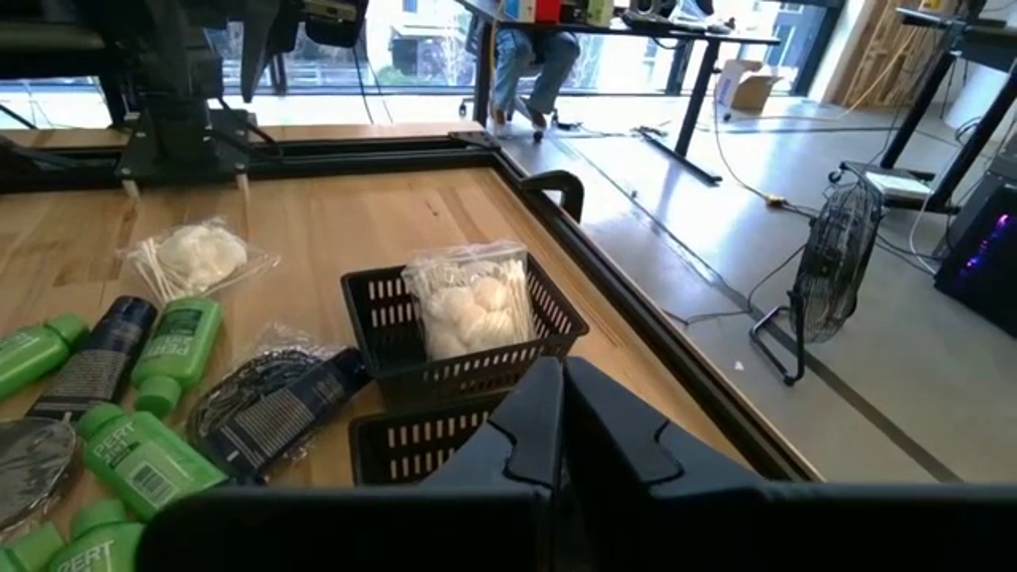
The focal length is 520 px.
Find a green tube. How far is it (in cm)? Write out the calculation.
Pixel: (37, 348)
Edge pixels: (24, 328), (49, 371)
Size in the image = sqrt((49 - 24)**2 + (371 - 328)**2) = 50 px
Actual size ~ 3.3 cm
Depth = focal length * actual size / size in the image = 520 * 3.3 / 50 = 34.3 cm
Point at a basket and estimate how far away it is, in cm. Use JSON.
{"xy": [418, 382], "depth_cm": 33.2}
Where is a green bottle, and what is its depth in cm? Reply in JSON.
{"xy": [139, 458], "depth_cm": 27.5}
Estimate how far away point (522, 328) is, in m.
0.380
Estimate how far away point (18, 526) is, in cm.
26.2
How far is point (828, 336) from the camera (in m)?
1.748
